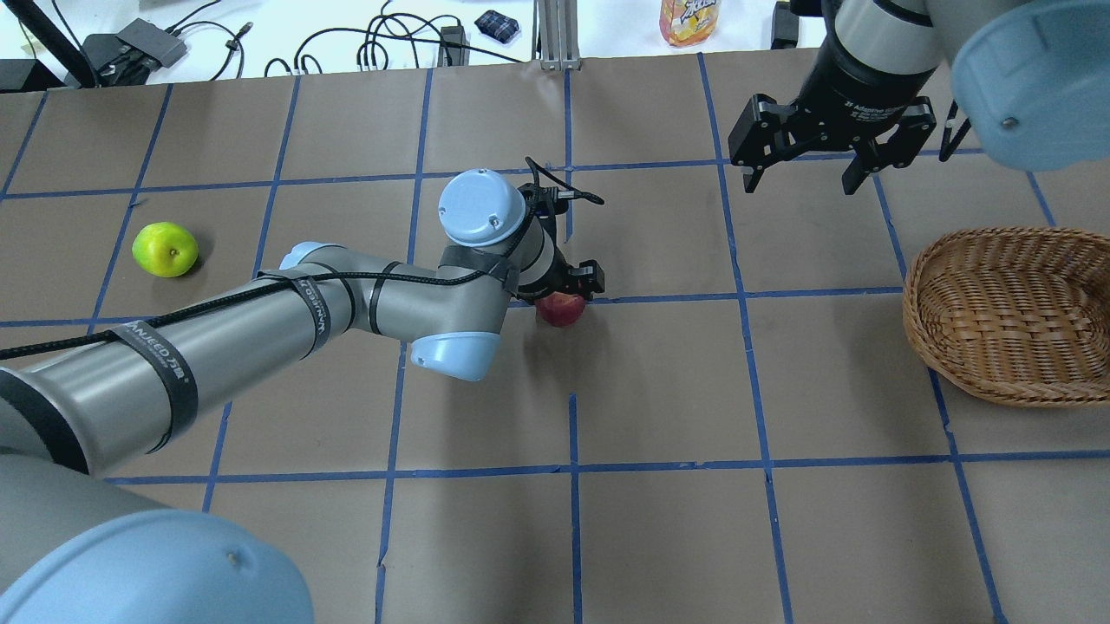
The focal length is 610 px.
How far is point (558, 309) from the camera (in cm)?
82.5
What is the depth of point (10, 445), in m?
0.281
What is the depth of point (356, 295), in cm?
56.4
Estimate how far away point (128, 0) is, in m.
1.322
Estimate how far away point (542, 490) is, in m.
0.774
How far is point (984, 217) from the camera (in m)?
0.903
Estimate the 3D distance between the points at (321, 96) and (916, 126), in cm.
96.2
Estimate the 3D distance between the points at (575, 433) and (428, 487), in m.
0.202
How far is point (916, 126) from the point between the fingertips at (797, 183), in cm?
11.1
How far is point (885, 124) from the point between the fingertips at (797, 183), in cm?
12.9
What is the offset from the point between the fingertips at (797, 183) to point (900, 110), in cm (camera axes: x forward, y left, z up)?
-13.7, -1.8, 2.2
